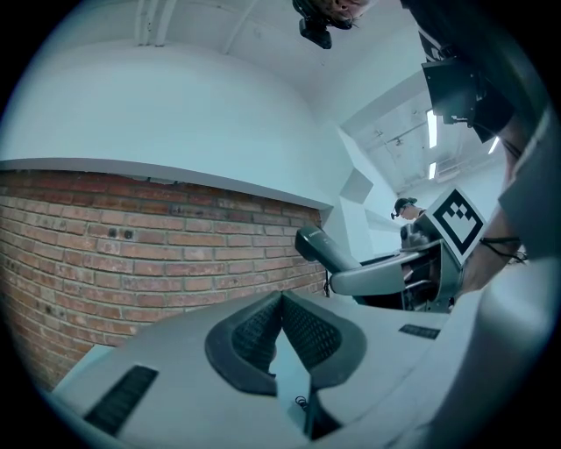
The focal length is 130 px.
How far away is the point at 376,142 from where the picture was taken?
217.8 centimetres

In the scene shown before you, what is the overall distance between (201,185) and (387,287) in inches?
26.73

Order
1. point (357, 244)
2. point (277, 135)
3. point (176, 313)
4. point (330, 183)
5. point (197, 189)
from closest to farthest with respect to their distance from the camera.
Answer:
point (176, 313) < point (197, 189) < point (277, 135) < point (357, 244) < point (330, 183)

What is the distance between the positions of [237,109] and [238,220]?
648 millimetres

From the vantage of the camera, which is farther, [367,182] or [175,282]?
[367,182]

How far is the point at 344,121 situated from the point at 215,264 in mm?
1425

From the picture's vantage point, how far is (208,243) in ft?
1.658

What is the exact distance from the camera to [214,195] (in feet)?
1.863

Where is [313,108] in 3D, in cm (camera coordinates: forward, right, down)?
(123.2, 39.0, -132.4)

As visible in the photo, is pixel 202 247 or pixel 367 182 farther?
pixel 367 182

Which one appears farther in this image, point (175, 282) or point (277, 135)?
point (277, 135)

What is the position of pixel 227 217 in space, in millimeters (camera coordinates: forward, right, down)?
(582, -239, -24)

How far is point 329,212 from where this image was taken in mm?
904

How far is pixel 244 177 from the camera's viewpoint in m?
0.522

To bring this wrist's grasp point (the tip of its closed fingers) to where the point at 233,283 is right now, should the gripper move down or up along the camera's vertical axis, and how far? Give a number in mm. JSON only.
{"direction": "down", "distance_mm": 209}

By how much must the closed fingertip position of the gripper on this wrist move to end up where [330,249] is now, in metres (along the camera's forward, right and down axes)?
(0.055, 0.058, -0.018)

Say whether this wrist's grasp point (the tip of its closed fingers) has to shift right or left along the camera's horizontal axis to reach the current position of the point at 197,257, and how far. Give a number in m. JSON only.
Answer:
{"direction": "left", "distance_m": 0.333}

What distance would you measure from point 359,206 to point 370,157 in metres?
2.569

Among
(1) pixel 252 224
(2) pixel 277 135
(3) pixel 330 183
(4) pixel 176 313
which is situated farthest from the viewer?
(3) pixel 330 183

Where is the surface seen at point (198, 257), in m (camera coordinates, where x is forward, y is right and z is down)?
(0.469, -0.322, 0.140)

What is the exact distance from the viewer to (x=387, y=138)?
81.18 inches

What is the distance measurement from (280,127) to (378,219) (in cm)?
177.8

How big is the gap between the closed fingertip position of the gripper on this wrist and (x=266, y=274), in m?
0.548

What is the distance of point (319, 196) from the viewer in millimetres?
802

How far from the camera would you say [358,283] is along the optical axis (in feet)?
0.375

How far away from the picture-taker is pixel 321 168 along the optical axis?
924 mm

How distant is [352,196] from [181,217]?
3.548 ft
